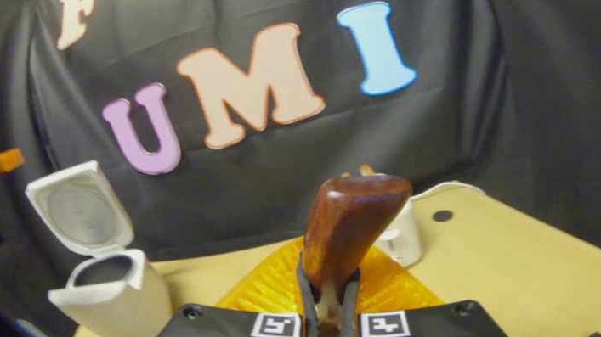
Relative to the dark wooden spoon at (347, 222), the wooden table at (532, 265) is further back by 26 cm.
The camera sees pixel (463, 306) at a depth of 7 cm.
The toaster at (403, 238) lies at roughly 46 cm from the camera.
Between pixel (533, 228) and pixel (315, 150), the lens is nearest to pixel (533, 228).
